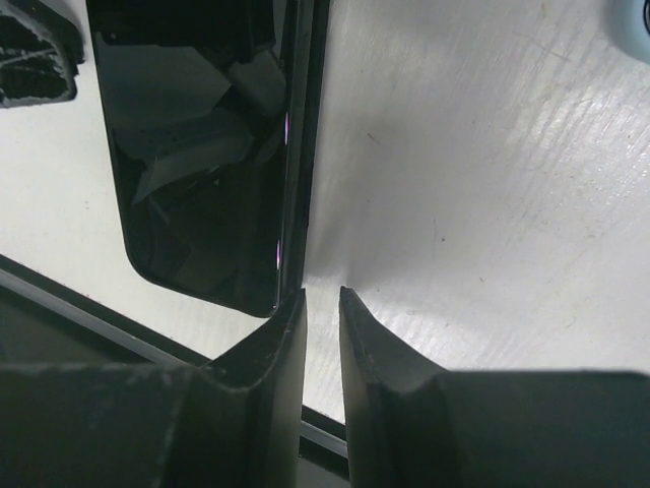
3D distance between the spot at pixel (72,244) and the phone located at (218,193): 10.0 centimetres
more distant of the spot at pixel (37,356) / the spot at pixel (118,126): the spot at pixel (37,356)
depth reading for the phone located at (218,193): 14.1 centimetres
